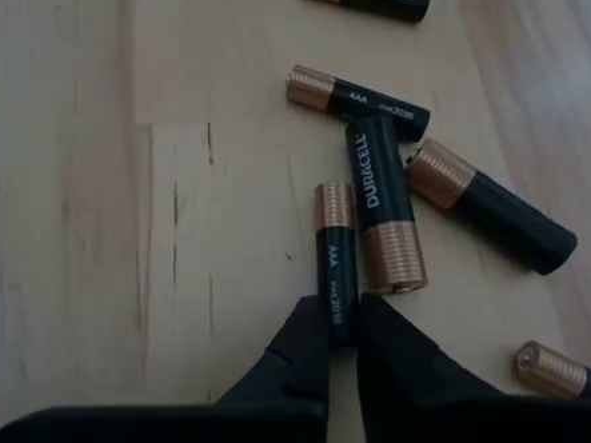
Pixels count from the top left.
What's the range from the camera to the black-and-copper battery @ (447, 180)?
approx. 115 millimetres

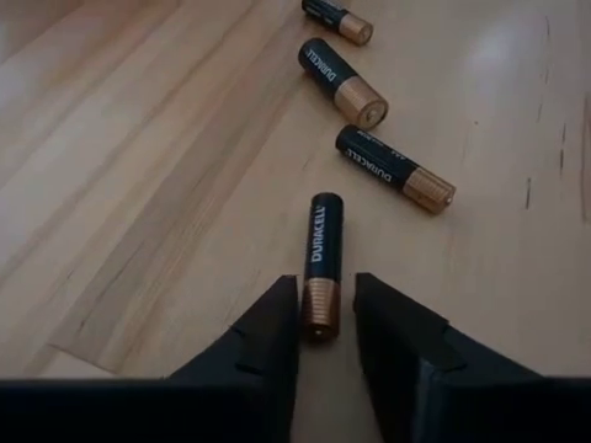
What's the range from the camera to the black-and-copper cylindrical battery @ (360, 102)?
approx. 145 millimetres

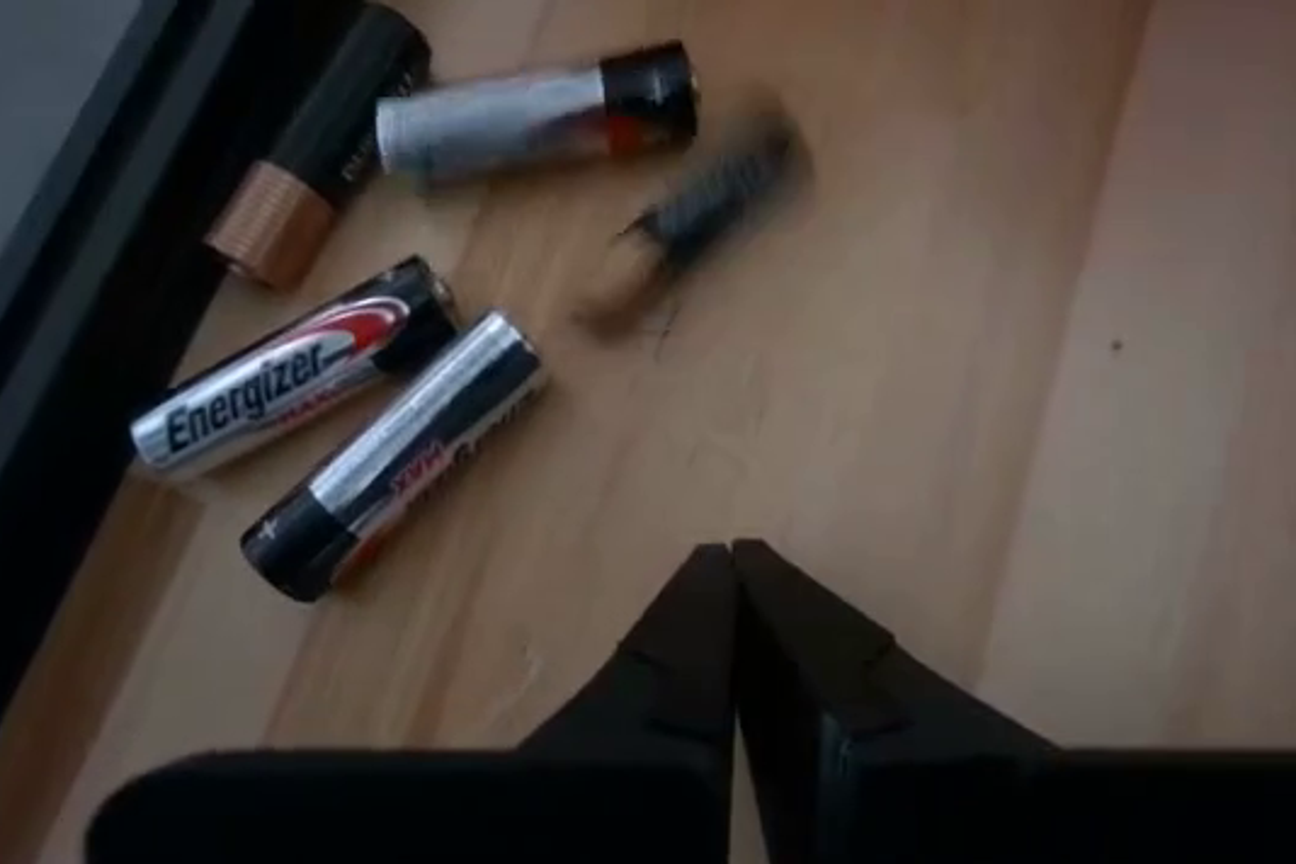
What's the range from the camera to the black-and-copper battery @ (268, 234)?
approx. 119 millimetres

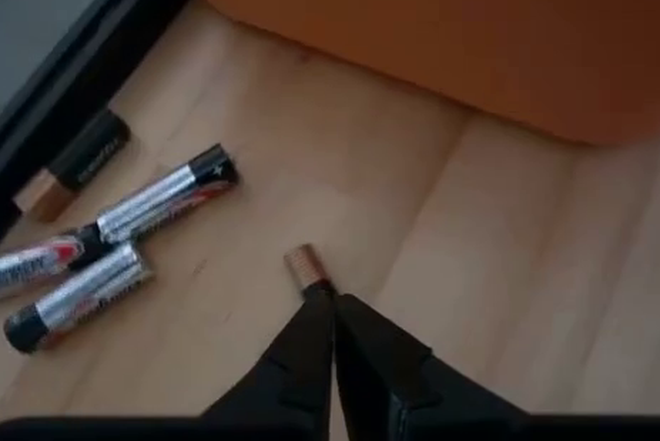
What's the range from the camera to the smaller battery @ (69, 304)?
approx. 144 millimetres

